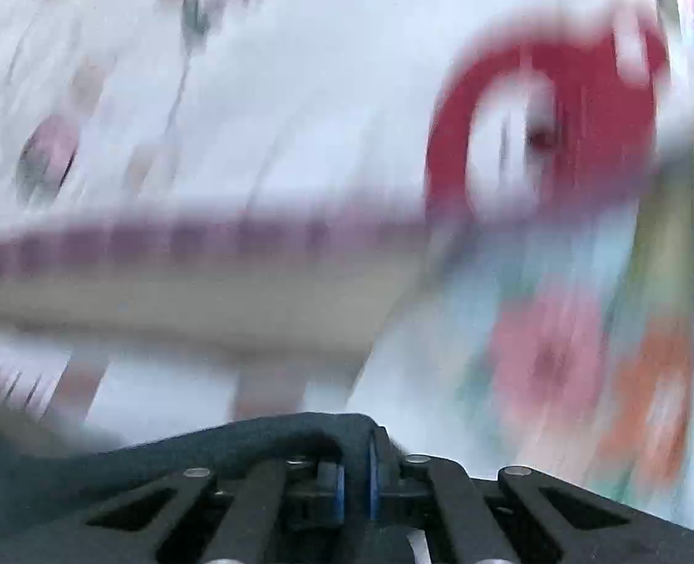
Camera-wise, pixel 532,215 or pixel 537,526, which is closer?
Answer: Pixel 537,526.
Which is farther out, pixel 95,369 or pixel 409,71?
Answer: Pixel 95,369.
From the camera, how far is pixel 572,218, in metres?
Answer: Approximately 0.360 m.
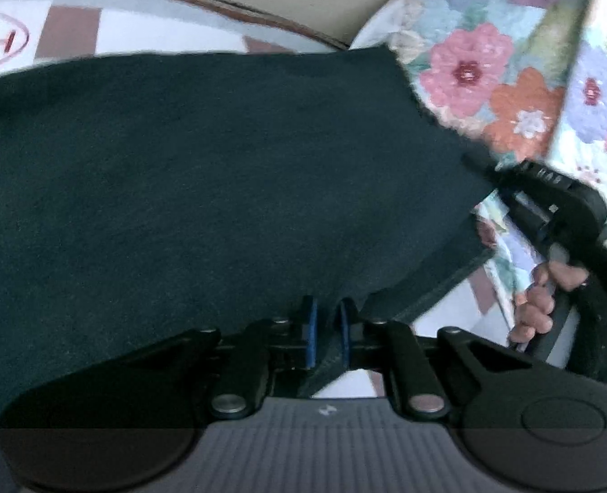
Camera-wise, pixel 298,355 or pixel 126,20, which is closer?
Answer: Pixel 298,355.
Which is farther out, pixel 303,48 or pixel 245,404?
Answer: Pixel 303,48.
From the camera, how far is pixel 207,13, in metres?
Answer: Approximately 0.269 m.
